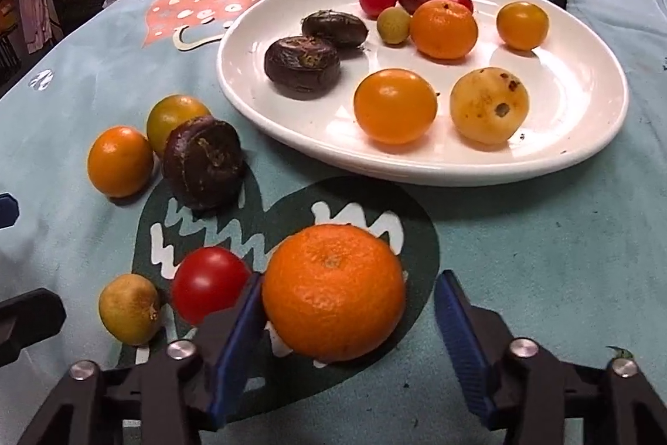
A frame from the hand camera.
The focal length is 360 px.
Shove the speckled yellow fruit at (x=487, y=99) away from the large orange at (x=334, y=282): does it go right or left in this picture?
Right.
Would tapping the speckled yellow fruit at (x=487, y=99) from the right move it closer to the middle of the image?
Yes.
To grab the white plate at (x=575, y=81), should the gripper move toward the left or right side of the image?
Right.
